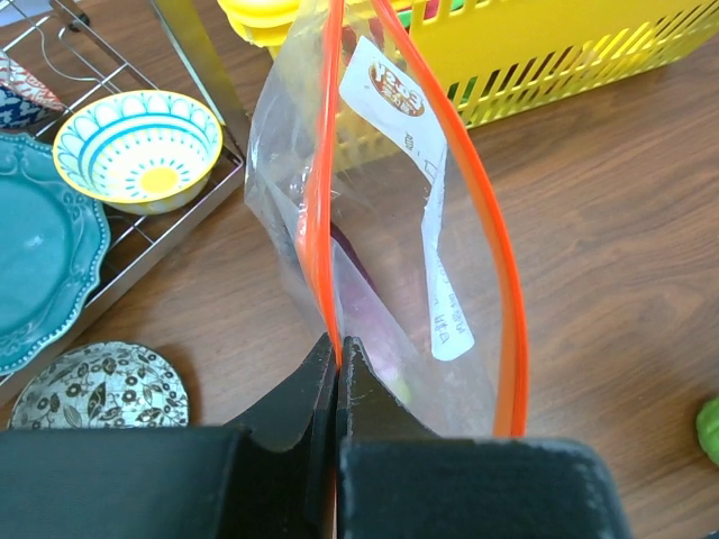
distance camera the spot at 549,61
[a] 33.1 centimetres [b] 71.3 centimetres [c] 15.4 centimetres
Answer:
[a]
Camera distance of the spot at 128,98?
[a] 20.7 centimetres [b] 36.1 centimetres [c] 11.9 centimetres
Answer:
[b]
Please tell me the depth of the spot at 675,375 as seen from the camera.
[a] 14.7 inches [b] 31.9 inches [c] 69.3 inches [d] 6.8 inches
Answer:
[a]
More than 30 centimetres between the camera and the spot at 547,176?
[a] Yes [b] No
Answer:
[a]
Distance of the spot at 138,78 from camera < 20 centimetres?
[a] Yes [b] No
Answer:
[b]
